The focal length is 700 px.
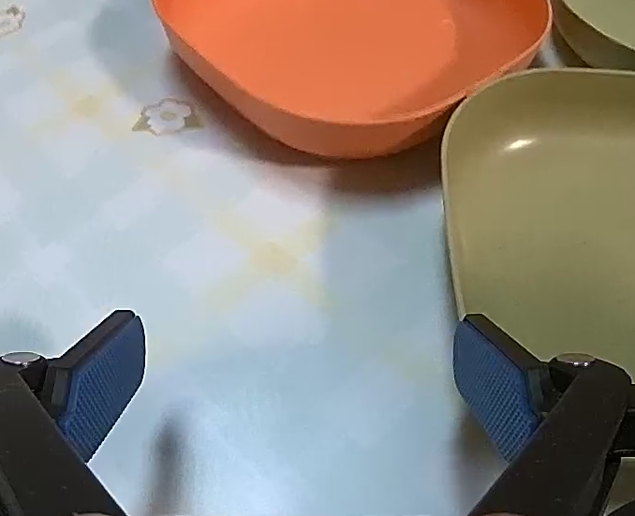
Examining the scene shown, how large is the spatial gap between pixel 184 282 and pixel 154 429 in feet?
0.15

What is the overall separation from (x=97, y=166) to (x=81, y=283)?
0.05m

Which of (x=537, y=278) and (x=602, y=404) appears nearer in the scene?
(x=602, y=404)

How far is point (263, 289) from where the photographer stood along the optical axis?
0.20 metres

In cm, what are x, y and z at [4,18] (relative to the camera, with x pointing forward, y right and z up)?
(27.4, -13.9, 10.2)

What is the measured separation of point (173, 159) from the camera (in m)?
0.23

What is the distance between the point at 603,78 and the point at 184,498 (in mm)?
187

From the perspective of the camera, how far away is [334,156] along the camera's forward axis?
0.734 feet

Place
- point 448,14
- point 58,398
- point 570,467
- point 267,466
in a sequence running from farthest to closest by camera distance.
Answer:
1. point 448,14
2. point 267,466
3. point 58,398
4. point 570,467

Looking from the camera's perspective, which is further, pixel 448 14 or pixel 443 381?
pixel 448 14

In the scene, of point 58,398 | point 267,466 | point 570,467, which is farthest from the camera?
point 267,466

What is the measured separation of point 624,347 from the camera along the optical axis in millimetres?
184

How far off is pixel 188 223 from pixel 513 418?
132 millimetres

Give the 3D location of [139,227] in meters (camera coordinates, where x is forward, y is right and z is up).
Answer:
(0.211, -0.055, 0.009)

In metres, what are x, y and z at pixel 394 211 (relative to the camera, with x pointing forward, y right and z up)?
(0.217, 0.024, 0.014)

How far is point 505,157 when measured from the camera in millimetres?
229

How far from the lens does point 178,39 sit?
0.756 ft

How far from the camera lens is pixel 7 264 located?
201mm

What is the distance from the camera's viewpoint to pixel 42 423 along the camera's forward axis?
0.267 ft

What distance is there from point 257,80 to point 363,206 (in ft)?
0.23

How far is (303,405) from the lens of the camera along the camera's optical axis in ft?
0.59

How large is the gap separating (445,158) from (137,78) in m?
0.12

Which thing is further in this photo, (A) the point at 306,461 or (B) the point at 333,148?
(B) the point at 333,148
